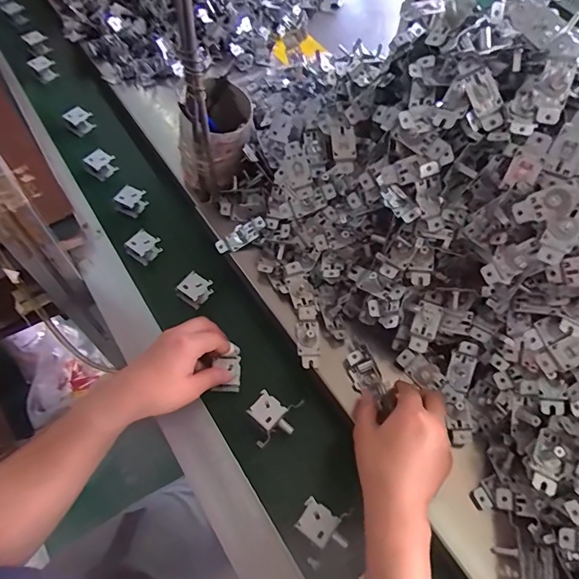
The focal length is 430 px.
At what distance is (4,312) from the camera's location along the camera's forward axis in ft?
2.039

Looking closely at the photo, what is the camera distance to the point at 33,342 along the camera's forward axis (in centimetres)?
113.9

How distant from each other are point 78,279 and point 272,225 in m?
0.238

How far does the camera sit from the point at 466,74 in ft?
1.265

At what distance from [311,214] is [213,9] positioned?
1.486 feet

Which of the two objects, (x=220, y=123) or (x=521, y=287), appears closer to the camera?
(x=521, y=287)

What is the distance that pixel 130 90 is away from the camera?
2.279 feet

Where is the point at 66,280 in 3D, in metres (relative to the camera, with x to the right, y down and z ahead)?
(-0.261, -0.010, 0.510)

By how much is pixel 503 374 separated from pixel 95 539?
51.9cm

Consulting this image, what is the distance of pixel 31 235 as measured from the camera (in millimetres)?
432

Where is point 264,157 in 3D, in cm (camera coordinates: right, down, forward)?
(-3.0, -16.2, 53.3)

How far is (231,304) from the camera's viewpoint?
0.605 meters

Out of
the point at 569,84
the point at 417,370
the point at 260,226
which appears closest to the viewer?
the point at 569,84

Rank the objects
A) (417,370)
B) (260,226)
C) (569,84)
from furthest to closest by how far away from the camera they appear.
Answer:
1. (260,226)
2. (417,370)
3. (569,84)

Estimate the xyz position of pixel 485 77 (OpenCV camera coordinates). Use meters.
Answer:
(0.172, -0.187, 0.382)

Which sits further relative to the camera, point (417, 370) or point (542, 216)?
point (417, 370)

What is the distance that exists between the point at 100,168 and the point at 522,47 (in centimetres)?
52.7

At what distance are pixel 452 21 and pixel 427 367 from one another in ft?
1.080

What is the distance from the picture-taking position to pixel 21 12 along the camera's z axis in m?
0.832

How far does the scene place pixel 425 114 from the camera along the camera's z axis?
1.293 feet

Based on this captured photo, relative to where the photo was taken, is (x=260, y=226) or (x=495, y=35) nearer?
(x=495, y=35)

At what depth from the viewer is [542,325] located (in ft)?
1.290

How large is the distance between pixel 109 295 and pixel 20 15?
2.169 ft
